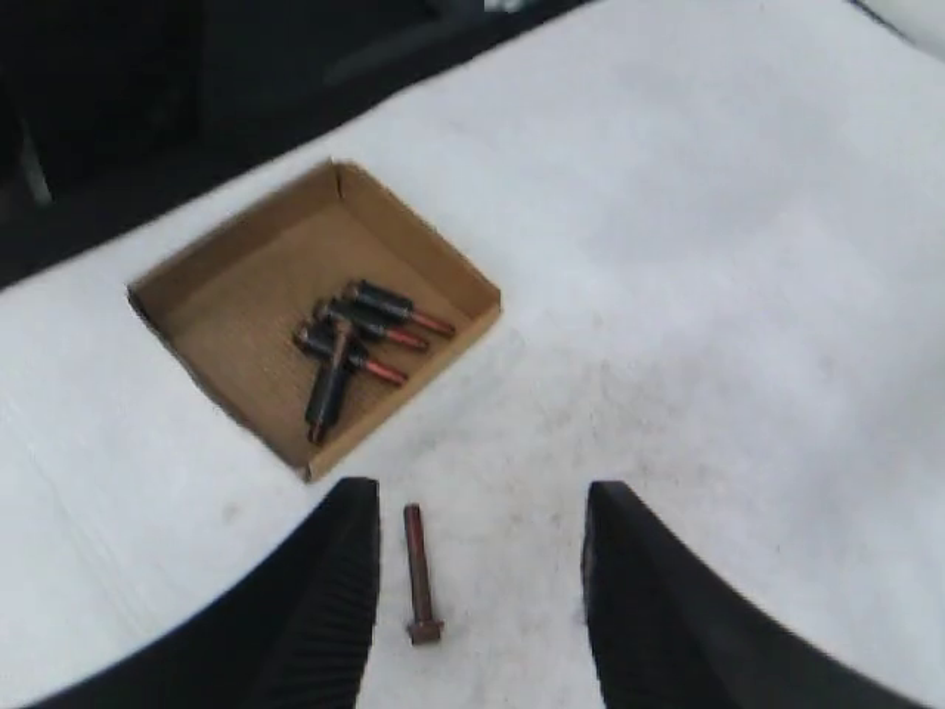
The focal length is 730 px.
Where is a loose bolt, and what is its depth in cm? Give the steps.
Position in the image: (417, 573)
Endpoints: (422, 512), (425, 642)
Apparent span = √((425 - 422)² + (642 - 512)²) = 130 px
Actual span ≈ 6.8 cm
Depth = focal length · actual span / apparent span = 730 · 6.8 / 130 = 38.2 cm
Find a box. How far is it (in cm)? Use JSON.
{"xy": [245, 303], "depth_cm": 45.1}
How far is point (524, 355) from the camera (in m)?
0.467
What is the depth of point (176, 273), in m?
0.423
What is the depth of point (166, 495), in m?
0.393
